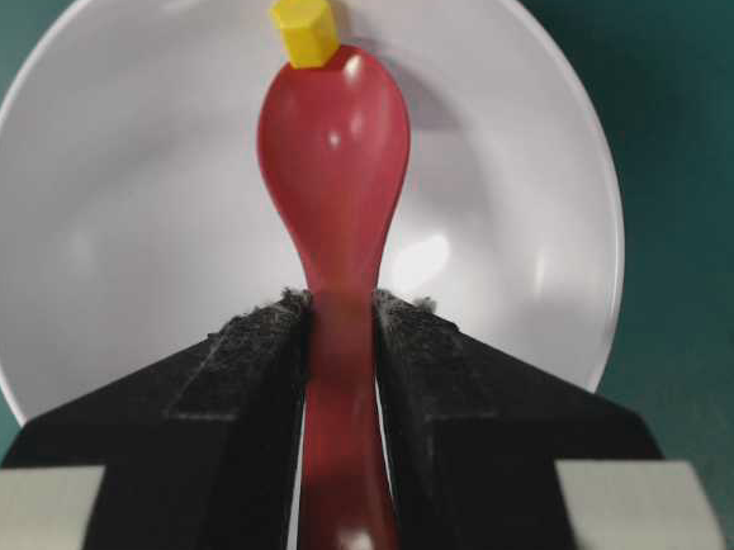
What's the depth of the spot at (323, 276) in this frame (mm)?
Close to 169 millimeters.
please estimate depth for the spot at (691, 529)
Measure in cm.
The spot at (691, 529) sits about 7.2 centimeters away.
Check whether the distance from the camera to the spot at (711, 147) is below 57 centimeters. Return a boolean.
True
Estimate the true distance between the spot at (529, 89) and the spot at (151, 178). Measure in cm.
~11.0 centimeters
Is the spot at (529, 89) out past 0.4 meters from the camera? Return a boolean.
False
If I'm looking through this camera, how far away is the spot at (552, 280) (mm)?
About 199 millimeters from the camera.
